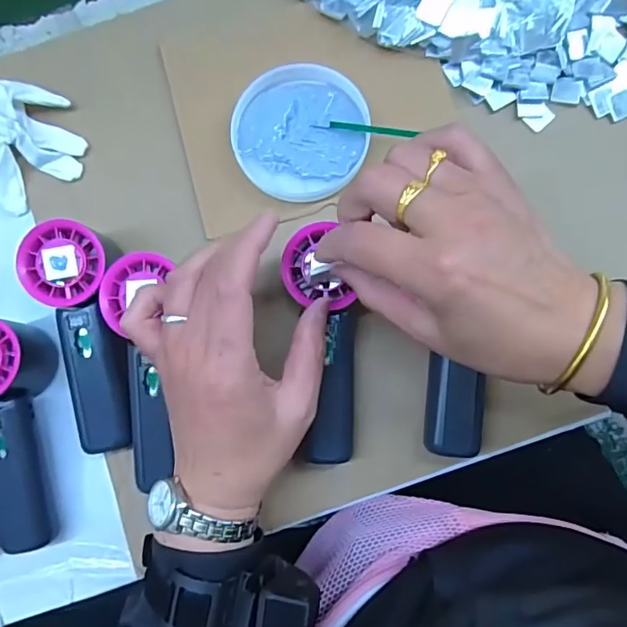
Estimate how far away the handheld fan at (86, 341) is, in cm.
35.4
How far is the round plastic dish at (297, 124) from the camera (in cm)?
37.5
